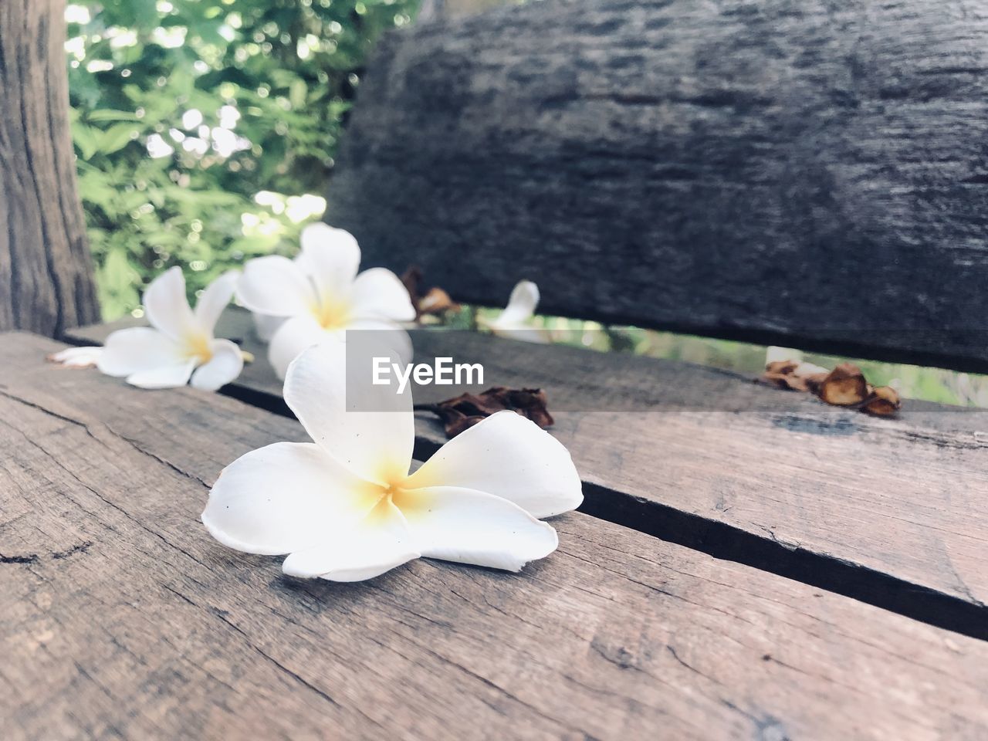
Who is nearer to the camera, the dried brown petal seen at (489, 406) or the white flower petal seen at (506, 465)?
The white flower petal.
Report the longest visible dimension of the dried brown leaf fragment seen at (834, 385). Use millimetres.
44mm.
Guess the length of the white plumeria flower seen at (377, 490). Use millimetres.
71mm.
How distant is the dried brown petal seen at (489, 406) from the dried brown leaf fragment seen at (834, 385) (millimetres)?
110mm.
